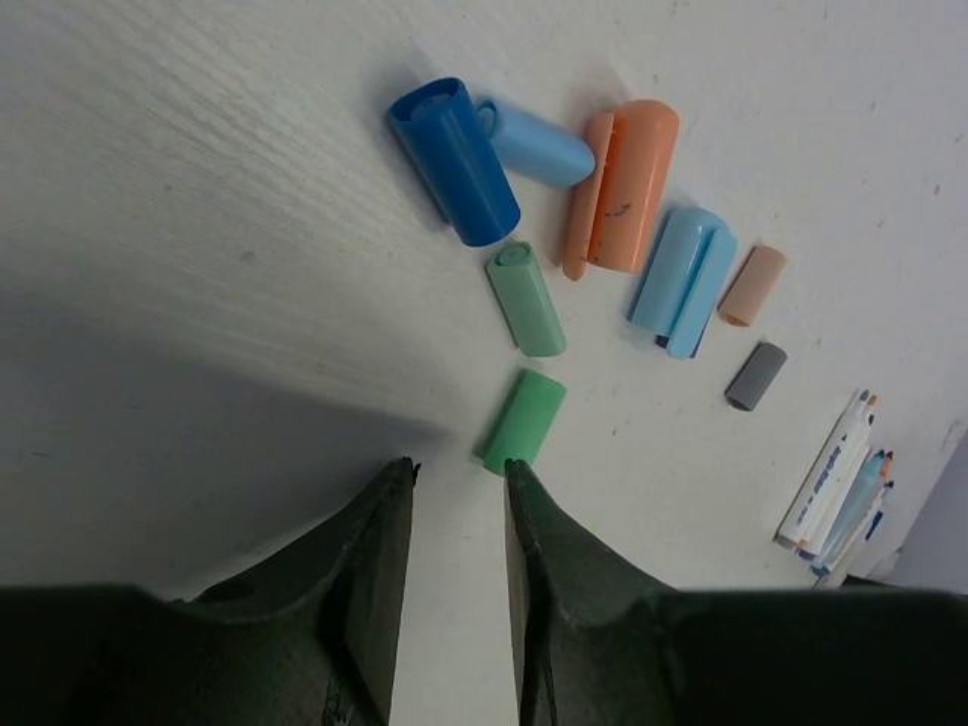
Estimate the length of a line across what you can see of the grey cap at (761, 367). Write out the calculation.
True span ≈ 3.2 cm
Edge pixels: (735, 408), (776, 346)
Apparent span = √((776 - 735)² + (408 - 346)²) = 74 px
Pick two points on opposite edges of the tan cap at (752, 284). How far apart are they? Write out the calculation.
True span ≈ 3.2 cm
Edge pixels: (730, 322), (774, 248)
Apparent span = √((774 - 730)² + (322 - 248)²) = 86 px
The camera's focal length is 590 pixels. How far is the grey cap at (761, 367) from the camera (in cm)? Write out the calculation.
Depth = focal length · true span / apparent span = 590 · 3.2 / 74 = 25.5 cm
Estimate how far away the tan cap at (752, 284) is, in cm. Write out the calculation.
Depth = focal length · true span / apparent span = 590 · 3.2 / 86 = 22.0 cm
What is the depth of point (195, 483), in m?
0.12
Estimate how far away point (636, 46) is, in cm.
14.8
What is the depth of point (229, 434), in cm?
11.7
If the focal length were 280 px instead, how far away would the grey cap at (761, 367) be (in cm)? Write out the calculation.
Depth = focal length · true span / apparent span = 280 · 3.2 / 74 = 12.1 cm
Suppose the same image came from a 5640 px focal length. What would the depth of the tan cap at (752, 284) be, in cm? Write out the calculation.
Depth = focal length · true span / apparent span = 5640 · 3.2 / 86 = 209.9 cm
